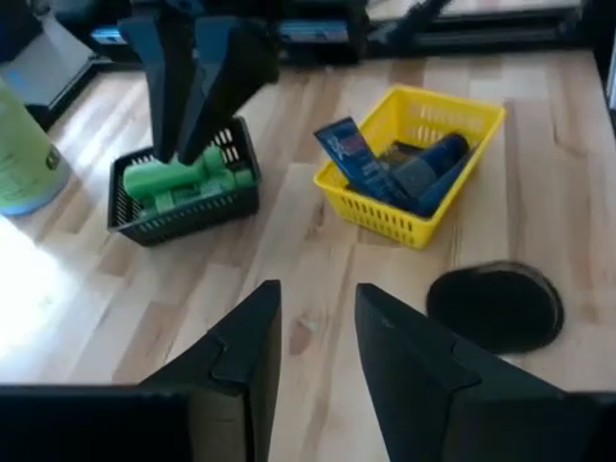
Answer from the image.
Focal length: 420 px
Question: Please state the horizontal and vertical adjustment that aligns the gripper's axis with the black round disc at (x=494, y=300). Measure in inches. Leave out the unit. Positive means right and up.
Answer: 6.2, -4.0

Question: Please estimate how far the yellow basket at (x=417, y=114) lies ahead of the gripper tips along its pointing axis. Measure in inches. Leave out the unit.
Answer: 13.7

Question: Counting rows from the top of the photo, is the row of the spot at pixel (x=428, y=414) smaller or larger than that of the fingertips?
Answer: larger

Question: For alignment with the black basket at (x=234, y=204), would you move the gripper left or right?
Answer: left

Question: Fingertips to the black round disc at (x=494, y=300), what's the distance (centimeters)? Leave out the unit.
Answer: 26.5

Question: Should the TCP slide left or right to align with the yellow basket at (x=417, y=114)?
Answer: right

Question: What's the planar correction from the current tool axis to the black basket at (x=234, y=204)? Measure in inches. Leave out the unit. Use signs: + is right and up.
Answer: -2.2, -2.2

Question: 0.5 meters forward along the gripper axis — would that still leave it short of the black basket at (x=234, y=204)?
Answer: nope

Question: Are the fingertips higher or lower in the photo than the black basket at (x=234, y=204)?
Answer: lower

